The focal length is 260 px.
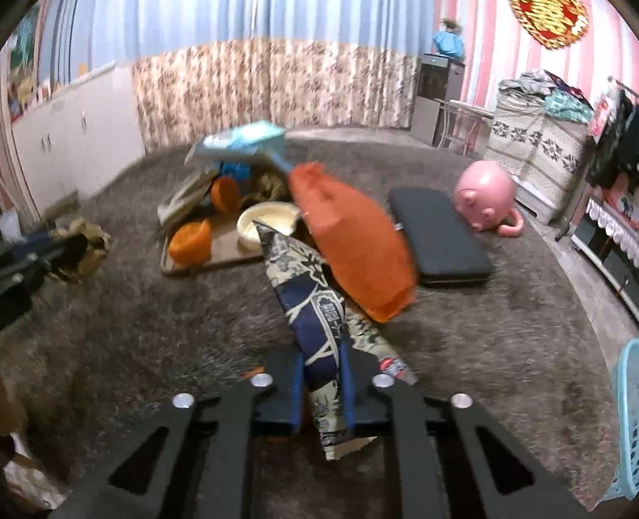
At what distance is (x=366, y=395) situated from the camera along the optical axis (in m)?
0.073

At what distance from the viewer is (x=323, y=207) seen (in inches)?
7.08

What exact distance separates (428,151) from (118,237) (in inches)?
20.34

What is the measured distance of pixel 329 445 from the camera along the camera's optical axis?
0.086m

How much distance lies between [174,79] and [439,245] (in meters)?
2.320

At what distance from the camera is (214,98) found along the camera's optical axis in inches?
68.99

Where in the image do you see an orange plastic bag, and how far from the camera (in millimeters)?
(354,245), 178 millimeters

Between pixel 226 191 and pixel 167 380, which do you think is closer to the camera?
pixel 167 380

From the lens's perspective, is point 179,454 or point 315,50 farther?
point 315,50

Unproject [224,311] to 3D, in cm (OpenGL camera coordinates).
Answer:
(-7.1, -3.8, -18.1)

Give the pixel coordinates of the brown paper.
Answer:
[89, 245]

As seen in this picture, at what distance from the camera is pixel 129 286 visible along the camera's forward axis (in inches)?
7.54

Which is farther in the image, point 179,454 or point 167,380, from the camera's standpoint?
point 167,380

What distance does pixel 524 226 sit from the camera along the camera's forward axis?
28.7 cm

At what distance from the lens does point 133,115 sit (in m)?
1.312

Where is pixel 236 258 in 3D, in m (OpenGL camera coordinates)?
(-0.074, 0.001, -0.223)

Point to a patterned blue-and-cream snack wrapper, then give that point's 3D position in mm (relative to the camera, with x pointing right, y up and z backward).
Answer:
[316, 307], at (-1, -20, -108)

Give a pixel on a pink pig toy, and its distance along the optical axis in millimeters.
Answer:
[486, 198], 246 millimeters

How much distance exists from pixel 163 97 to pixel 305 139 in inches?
79.46

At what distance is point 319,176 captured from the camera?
20.0cm

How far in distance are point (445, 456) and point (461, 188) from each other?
28.2 centimetres
